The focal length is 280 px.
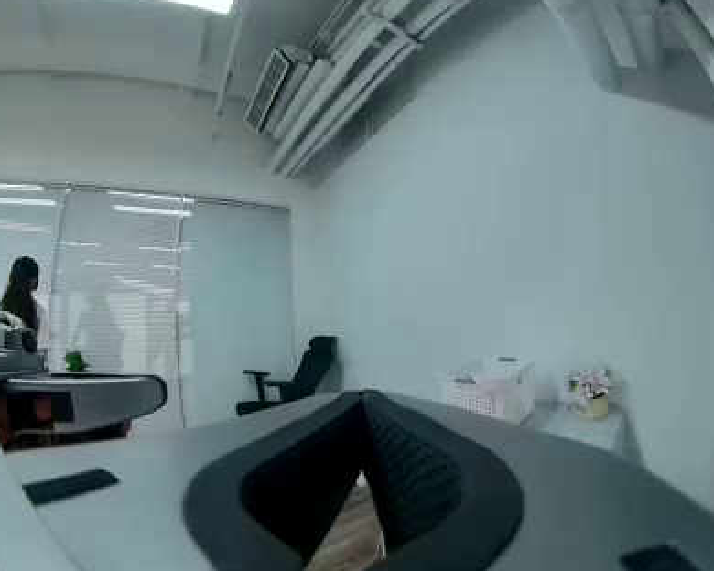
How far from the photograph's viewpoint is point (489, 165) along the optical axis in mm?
1216

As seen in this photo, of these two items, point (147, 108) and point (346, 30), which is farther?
point (147, 108)

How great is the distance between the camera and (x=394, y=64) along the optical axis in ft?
4.633

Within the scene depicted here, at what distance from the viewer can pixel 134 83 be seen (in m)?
1.957

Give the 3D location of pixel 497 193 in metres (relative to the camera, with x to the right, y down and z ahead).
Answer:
(0.678, -0.434, 1.197)

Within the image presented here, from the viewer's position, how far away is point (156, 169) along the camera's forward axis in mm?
2119

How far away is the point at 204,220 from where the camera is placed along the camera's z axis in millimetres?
2349

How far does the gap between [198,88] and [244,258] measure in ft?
6.090

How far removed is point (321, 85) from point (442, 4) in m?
0.954

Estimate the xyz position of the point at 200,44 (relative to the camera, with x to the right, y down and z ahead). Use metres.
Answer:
(-1.370, -2.017, 1.658)

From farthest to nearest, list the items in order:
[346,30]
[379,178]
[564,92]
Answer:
[379,178]
[346,30]
[564,92]

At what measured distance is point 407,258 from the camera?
1.737 meters

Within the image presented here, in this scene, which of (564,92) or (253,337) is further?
(253,337)

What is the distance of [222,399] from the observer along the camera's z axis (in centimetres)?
229.6

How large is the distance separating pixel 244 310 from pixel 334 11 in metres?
2.515

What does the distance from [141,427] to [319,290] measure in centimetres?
206.3

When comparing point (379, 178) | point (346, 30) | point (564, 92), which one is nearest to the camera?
point (564, 92)

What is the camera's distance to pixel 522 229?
3.615ft

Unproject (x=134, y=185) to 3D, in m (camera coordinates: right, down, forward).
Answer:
(-2.034, -0.851, 2.016)

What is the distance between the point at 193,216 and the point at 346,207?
56.62 inches

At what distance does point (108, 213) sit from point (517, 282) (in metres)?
3.054

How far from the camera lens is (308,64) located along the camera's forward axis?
1.555m

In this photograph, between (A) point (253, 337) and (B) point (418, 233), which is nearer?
(B) point (418, 233)
